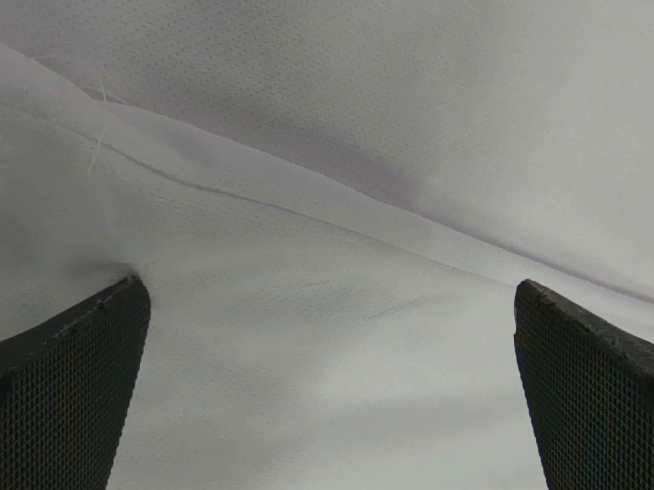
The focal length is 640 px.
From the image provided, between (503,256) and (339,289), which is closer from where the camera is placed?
(339,289)

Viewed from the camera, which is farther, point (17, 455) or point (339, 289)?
point (339, 289)

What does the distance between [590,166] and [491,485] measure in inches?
5.64

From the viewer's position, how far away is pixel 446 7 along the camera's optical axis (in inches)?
5.89

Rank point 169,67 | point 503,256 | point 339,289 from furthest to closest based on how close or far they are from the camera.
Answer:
point 503,256 > point 339,289 > point 169,67

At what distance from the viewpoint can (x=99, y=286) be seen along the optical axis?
151 millimetres

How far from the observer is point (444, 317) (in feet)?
0.673

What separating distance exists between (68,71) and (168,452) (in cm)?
11.2

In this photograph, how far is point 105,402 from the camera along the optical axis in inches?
4.84

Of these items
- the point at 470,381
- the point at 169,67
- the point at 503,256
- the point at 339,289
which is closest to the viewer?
the point at 169,67

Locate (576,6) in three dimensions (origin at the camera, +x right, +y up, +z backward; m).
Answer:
(0.066, 0.063, -0.164)

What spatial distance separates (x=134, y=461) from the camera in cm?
18.3

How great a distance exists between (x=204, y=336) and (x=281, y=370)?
2.9 cm

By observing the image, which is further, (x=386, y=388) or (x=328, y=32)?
(x=386, y=388)

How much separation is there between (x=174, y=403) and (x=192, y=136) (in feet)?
0.255

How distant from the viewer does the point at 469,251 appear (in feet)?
0.637

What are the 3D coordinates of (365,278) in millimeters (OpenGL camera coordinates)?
(11, -9, -182)

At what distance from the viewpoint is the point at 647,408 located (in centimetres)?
8.6

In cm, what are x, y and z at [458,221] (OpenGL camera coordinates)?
(3.8, 0.7, -18.6)

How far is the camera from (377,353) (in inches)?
7.88

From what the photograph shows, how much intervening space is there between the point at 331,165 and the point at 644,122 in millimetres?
107

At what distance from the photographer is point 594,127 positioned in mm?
189

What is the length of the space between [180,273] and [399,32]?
3.07 inches
